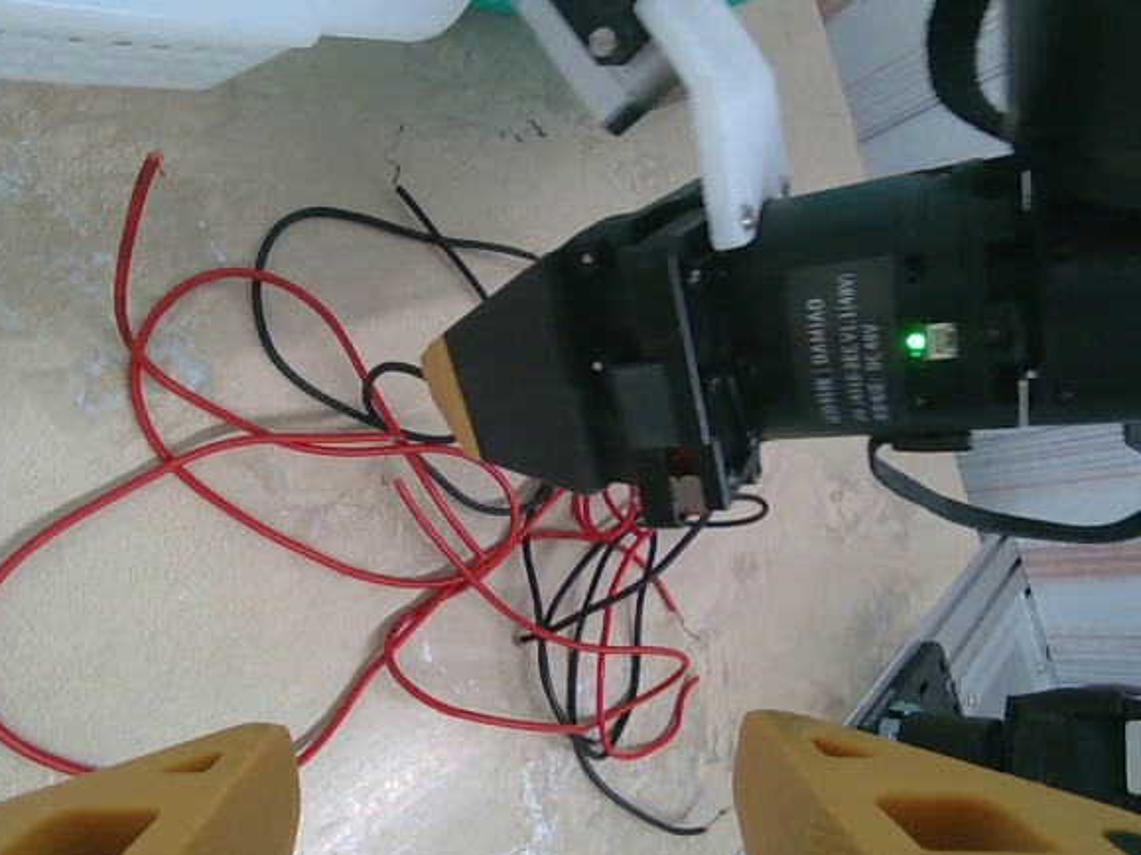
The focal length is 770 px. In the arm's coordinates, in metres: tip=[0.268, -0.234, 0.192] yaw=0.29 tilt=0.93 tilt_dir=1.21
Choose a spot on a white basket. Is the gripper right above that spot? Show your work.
White basket: at (184, 40)
Spot straight below the gripper: (133, 690)
Offset right in the picture ≈ -0.031 m, after correcting for the viewing angle (in raw pixels, the point is right of the landing spot)
Offset up in the picture ≈ 0.139 m
Picture right, in the arm's axes = (cos(yaw), sin(yaw)) = (cos(0.29), sin(0.29)) = (0.958, 0.286)
Picture up, in the arm's axes = (-sin(yaw), cos(yaw)) = (-0.286, 0.958)
Move = offset right × picture right + offset up × picture up = -0.031 × (0.958, 0.286) + 0.139 × (-0.286, 0.958) = (-0.069, 0.124) m
Goal = tip + move = (0.268, -0.234) + (-0.069, 0.124) = (0.199, -0.110) m
Distance to move = √((-0.069)² + 0.124²) = 0.142 m
Lined up (within 0.02 m)? 0.142 ≥ 0.02, so no
